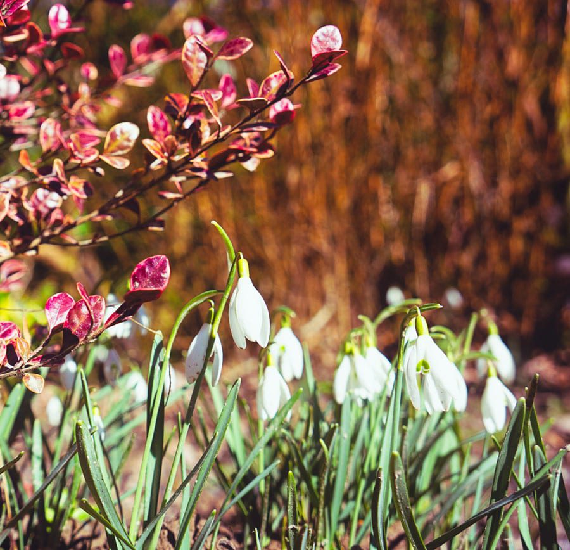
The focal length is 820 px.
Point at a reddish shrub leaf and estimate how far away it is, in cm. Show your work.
Position in the image: (194, 59)
Edge pixels: (192, 35), (196, 85)
Size in pixels = sqrt((196 - 192)^2 + (85 - 35)^2) = 50 px
Actual size ≈ 1.7 cm
Distance = focal length * actual size / size in pixels = 820 * 1.7 / 50 = 27.9 cm
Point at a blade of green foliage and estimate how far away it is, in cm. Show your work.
Position in the image: (156, 431)
Edge pixels: (145, 526), (158, 332)
Size in pixels = sqrt((158 - 145)^2 + (526 - 332)^2) = 194 px
Actual size ≈ 6.4 cm
Distance = focal length * actual size / size in pixels = 820 * 6.4 / 194 = 27.1 cm
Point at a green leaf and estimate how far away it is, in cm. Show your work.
Position in the image: (97, 478)
Edge pixels: (75, 424), (121, 539)
Size in pixels = sqrt((121 - 75)^2 + (539 - 424)^2) = 124 px
Actual size ≈ 3.7 cm
Distance = focal length * actual size / size in pixels = 820 * 3.7 / 124 = 24.5 cm
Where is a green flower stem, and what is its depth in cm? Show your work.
Position in the image: (157, 406)
Edge pixels: (130, 539), (199, 294)
Size in pixels = sqrt((199 - 130)^2 + (539 - 294)^2) = 255 px
Actual size ≈ 8.2 cm
Distance = focal length * actual size / size in pixels = 820 * 8.2 / 255 = 26.4 cm
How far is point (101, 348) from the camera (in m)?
0.352
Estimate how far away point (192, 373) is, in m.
0.267
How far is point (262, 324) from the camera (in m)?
0.260
